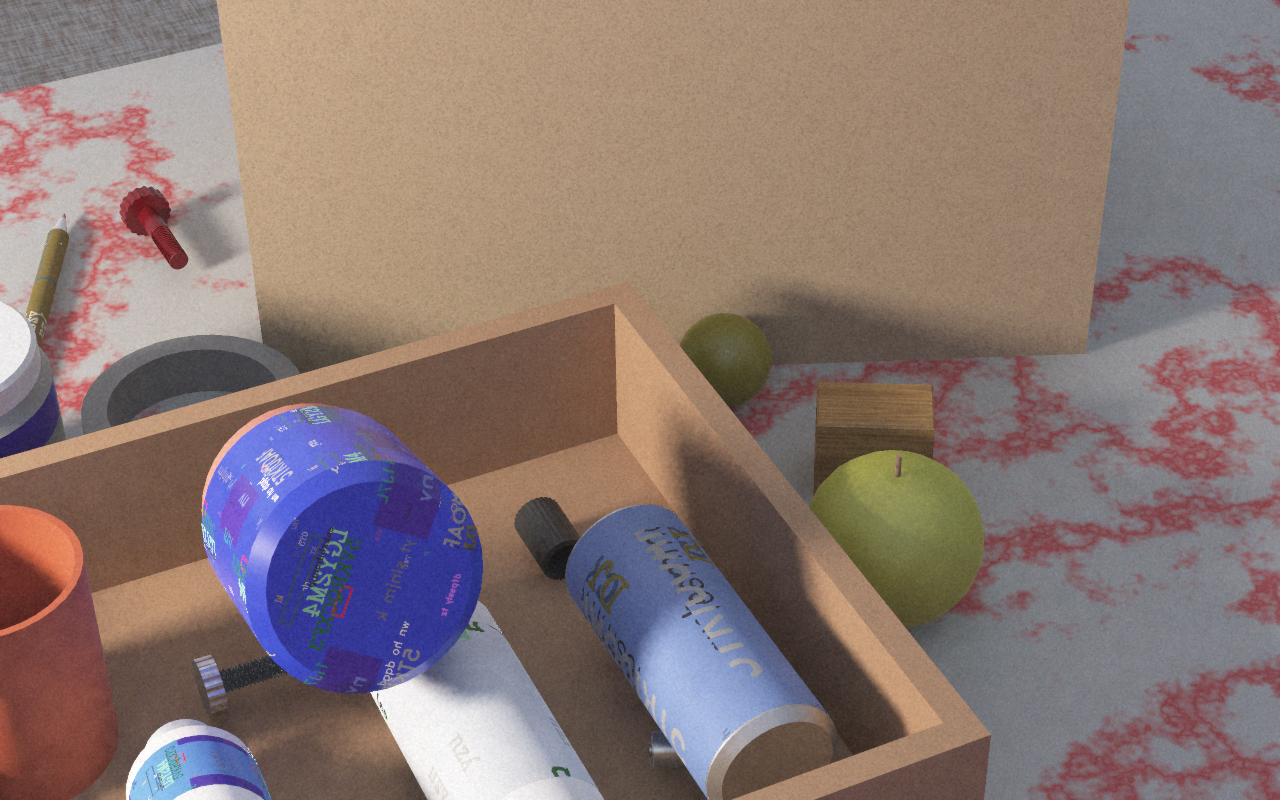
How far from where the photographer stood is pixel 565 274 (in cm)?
110.4

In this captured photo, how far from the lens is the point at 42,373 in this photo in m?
1.01

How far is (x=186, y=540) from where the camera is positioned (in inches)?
40.40

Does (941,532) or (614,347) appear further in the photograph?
(614,347)

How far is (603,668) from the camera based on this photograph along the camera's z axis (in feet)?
3.22

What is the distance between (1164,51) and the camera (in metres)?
1.36

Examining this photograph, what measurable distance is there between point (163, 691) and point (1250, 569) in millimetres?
450

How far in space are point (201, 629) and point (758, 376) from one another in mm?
271

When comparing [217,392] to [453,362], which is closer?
[453,362]

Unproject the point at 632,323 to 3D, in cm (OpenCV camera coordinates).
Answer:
(-0.3, -3.2, 104.2)

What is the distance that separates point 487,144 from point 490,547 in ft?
0.57

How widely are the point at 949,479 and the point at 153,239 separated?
1.451 feet

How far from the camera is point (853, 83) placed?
1049mm

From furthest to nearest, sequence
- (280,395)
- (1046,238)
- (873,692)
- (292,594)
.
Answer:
(1046,238) → (280,395) → (873,692) → (292,594)

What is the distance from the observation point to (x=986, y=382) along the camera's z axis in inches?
44.45

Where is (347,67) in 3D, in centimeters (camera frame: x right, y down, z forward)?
(-12.3, -14.0, 103.3)

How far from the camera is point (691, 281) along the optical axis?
1110 mm
